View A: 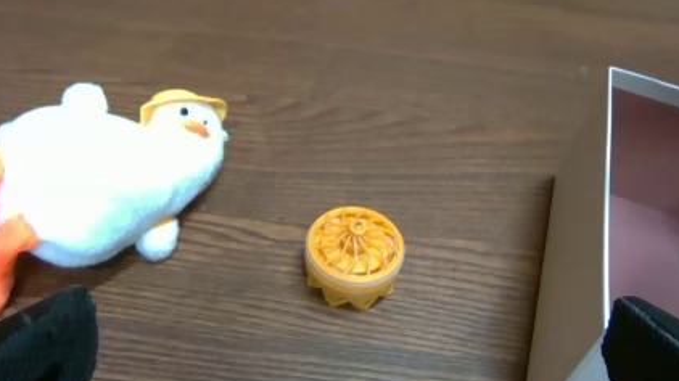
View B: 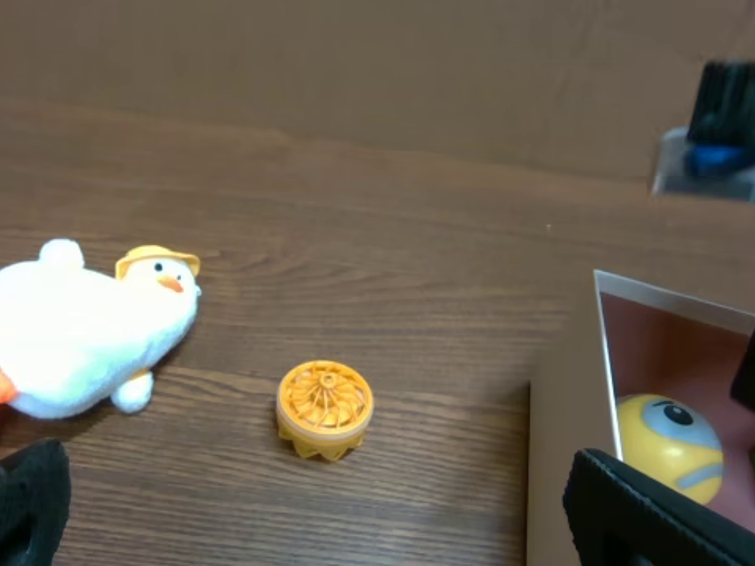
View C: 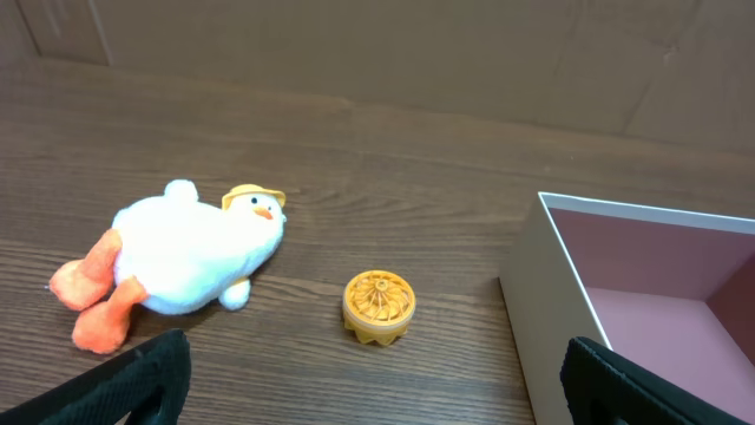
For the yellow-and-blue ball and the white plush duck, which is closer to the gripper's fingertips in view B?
the white plush duck

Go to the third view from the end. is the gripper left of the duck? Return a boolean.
false

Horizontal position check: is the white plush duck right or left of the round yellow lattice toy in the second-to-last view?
left

